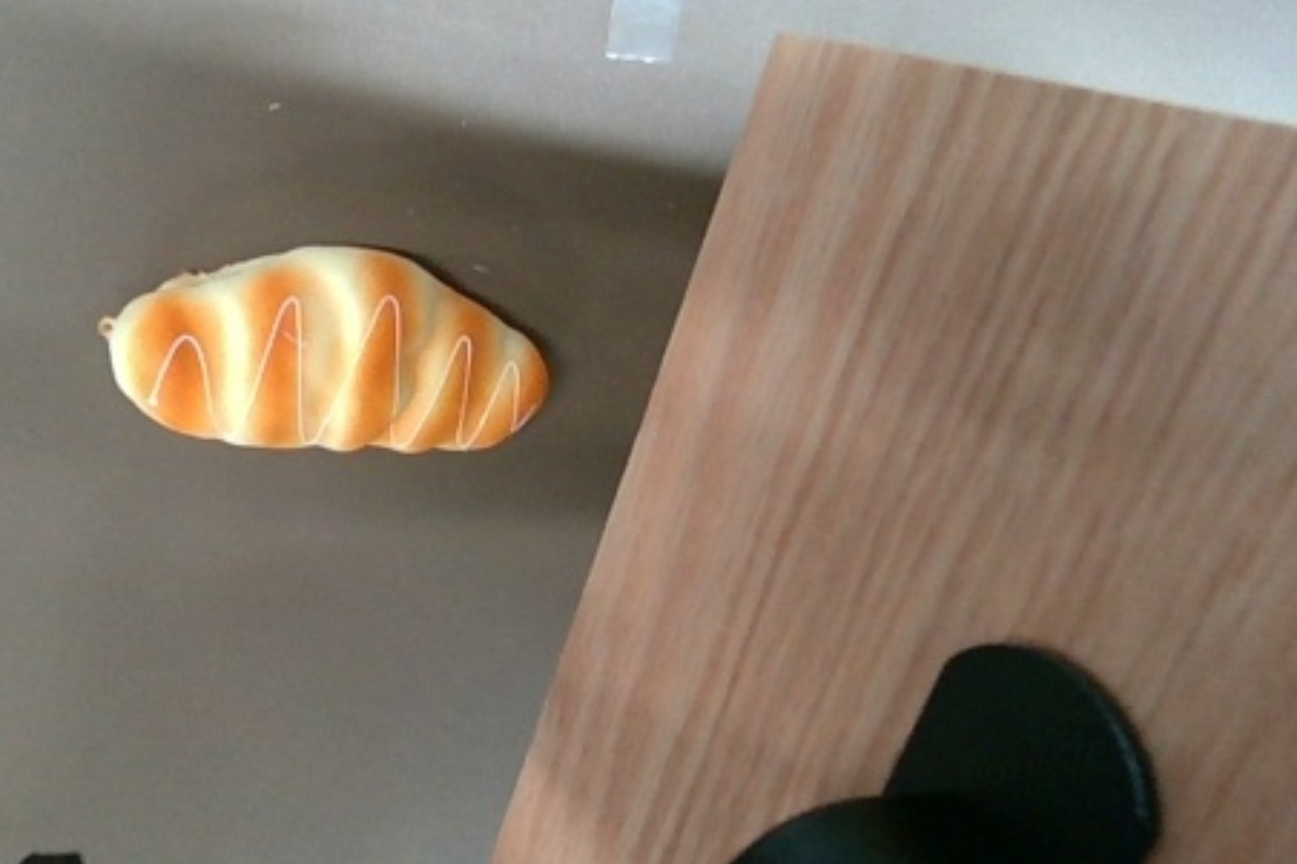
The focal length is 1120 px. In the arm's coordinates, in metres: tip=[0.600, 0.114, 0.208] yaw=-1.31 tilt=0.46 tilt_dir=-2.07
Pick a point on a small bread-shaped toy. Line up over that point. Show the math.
Small bread-shaped toy: pixel (342, 348)
Spot straight below the gripper: (226, 379)
Gap right in the image: about 0.033 m
Gap up in the image: about 0.005 m
Image right, in the arm's axes = (cos(yaw), sin(yaw)) = (cos(-1.31), sin(-1.31)) = (0.258, -0.966)
Image up, in the arm's axes = (-sin(yaw), cos(yaw)) = (0.966, 0.258)
Move = gap right * image right + gap up * image up = 0.033 * (0.258, -0.966) + 0.005 * (0.966, 0.258) = (0.013, -0.031) m
Goal = tip + move = (0.600, 0.114) + (0.013, -0.031) = (0.613, 0.083) m
Length of the move = sqrt(0.013^2 + (-0.031)^2) = 0.034 m
Lined up before the move (within 0.02 m)? 0.034 >= 0.02, so no
